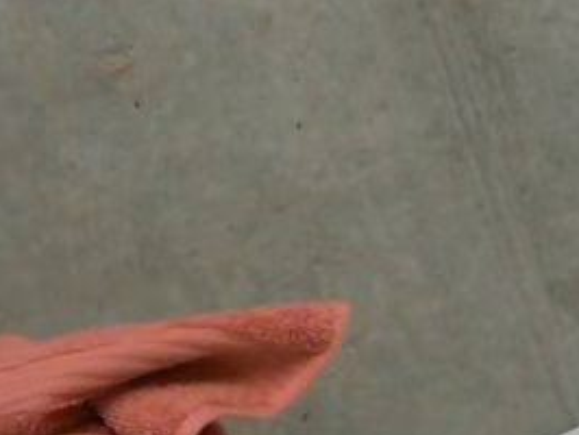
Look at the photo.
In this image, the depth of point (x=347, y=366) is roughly 0.70 m.
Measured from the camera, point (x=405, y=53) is 0.68 m away.
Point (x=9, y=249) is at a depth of 0.69 m.
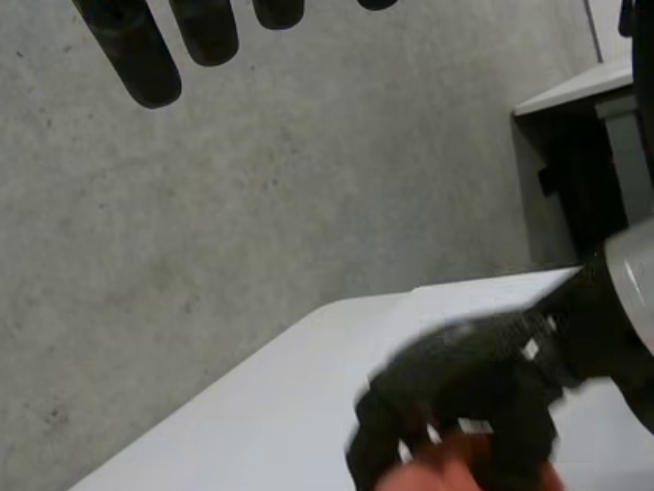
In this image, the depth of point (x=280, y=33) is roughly 1.03 m.
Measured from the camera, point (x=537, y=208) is 1.76 m away.
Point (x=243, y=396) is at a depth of 0.74 m.
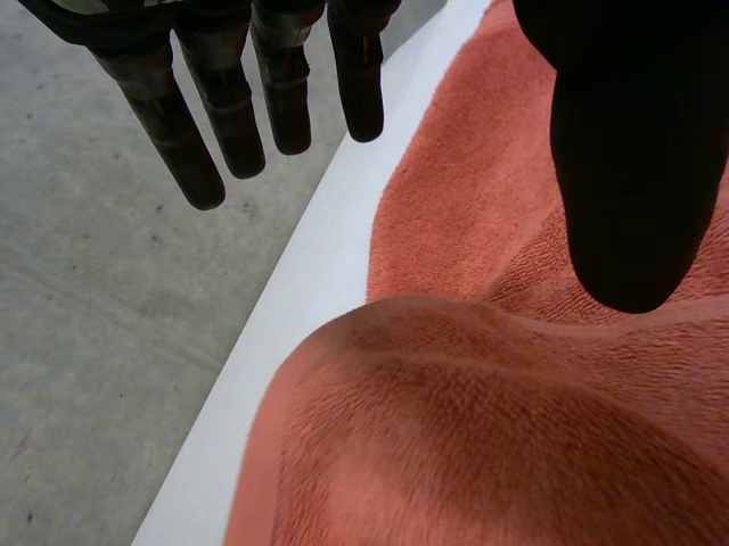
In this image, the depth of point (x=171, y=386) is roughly 0.53 m.
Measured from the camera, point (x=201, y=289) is 0.57 m away.
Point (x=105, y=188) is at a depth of 0.53 m.
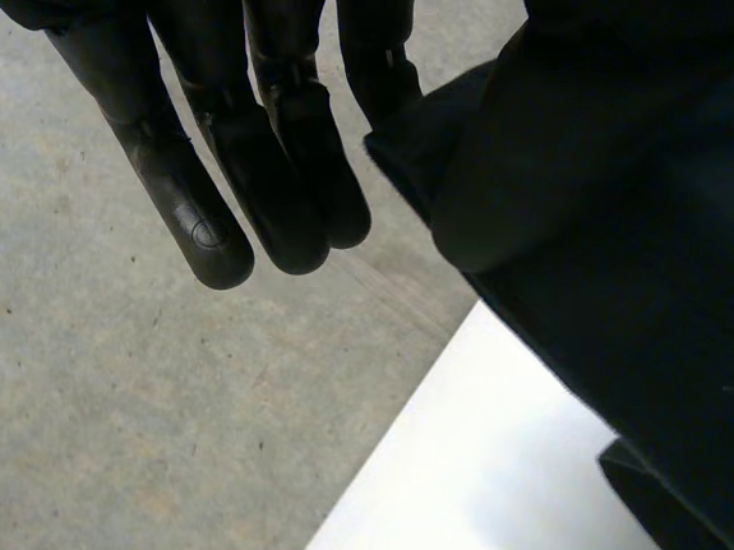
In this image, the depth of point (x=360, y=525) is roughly 0.43 m.
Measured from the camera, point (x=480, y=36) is 0.60 m away.
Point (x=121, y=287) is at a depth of 0.49 m.
